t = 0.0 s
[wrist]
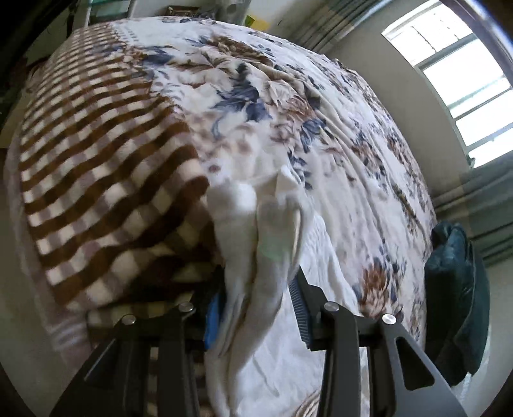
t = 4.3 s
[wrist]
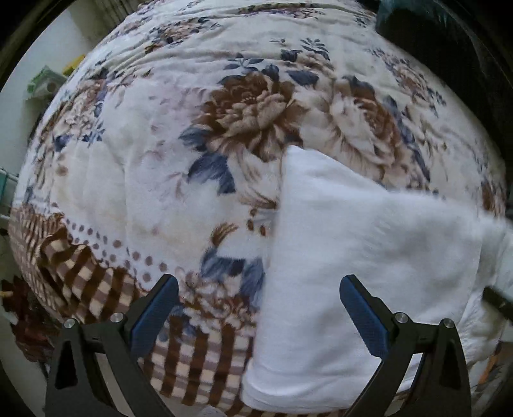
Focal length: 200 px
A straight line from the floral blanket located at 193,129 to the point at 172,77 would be 136 millimetres long.
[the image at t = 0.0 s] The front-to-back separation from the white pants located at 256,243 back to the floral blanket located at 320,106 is 295 millimetres.
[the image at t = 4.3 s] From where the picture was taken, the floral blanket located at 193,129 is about 223 millimetres away.
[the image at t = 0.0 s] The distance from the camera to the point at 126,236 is 115 millimetres.
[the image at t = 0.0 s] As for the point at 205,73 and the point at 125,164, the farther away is the point at 205,73.
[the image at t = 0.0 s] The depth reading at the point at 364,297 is 270 millimetres.
